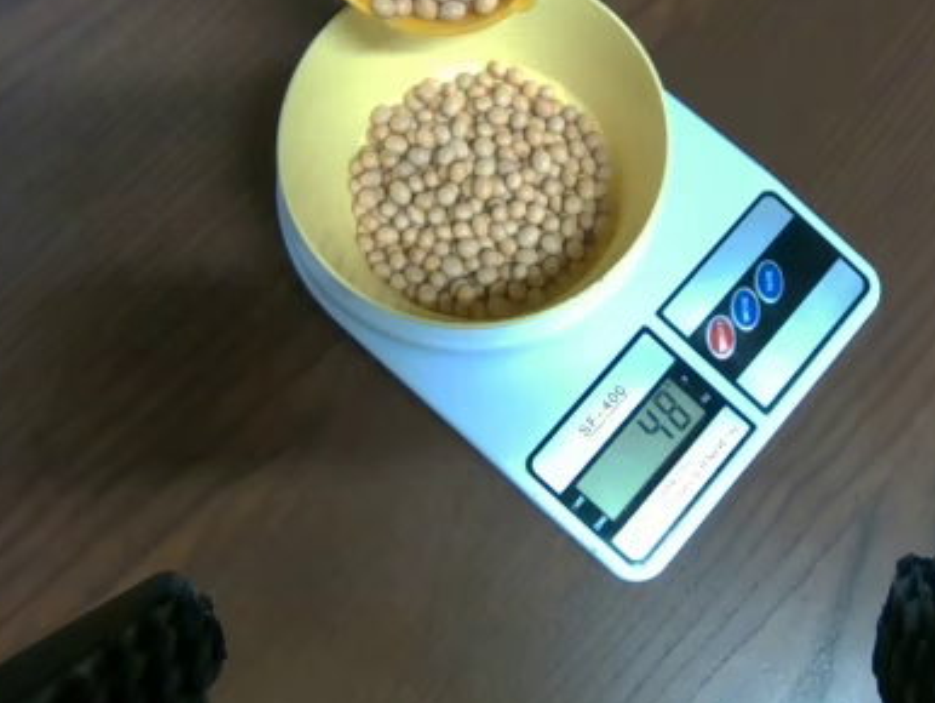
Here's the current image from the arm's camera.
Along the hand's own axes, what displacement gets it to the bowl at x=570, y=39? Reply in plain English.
0.6 cm right, 4.7 cm up and 21.2 cm forward from the fingertips.
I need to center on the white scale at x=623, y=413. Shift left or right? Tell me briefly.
Confirmed: right.
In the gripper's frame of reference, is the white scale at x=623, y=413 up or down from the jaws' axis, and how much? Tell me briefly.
You'd move 7.7 cm down.
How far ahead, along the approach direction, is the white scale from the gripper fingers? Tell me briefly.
Around 17.4 cm to go.
